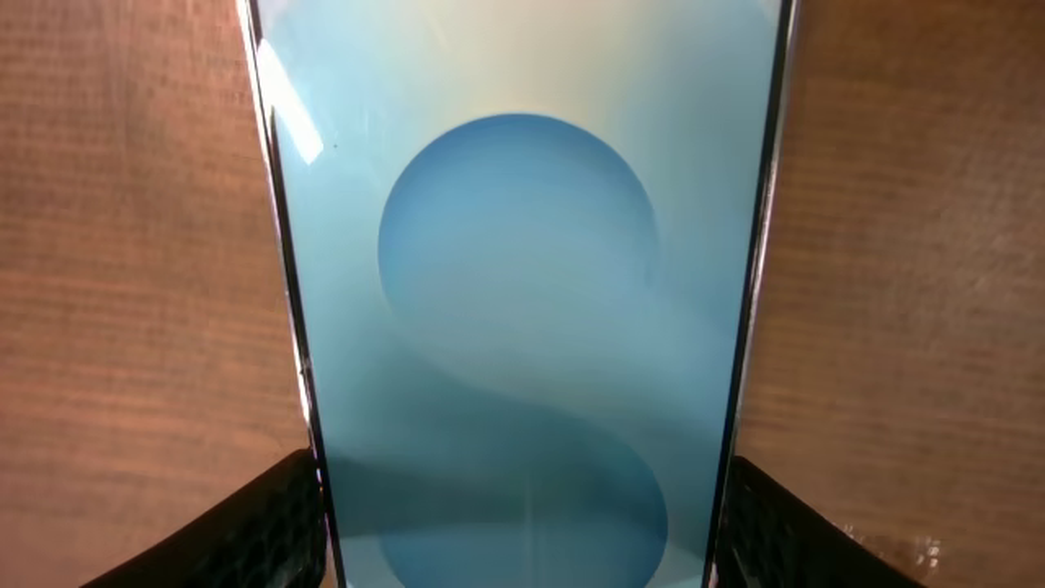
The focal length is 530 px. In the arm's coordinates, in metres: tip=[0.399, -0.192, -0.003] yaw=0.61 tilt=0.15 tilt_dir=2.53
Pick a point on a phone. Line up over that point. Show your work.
Phone: pixel (520, 144)
Where the gripper would land: (518, 482)
Gap right in the picture ≈ 0.000 m
Gap up in the picture ≈ 0.059 m
Picture right, in the arm's axes = (cos(yaw), sin(yaw)) = (cos(0.61), sin(0.61)) = (0.820, 0.573)
Picture up, in the arm's axes = (-sin(yaw), cos(yaw)) = (-0.573, 0.820)
Move = gap right × picture right + gap up × picture up = 0.000 × (0.820, 0.573) + 0.059 × (-0.573, 0.820) = (-0.034, 0.048) m
Goal = tip + move = (0.399, -0.192) + (-0.034, 0.048) = (0.365, -0.144) m
Distance to move = √((-0.034)² + 0.048²) = 0.059 m
Already lined up (within 0.02 m)? 0.059 ≥ 0.02, so no
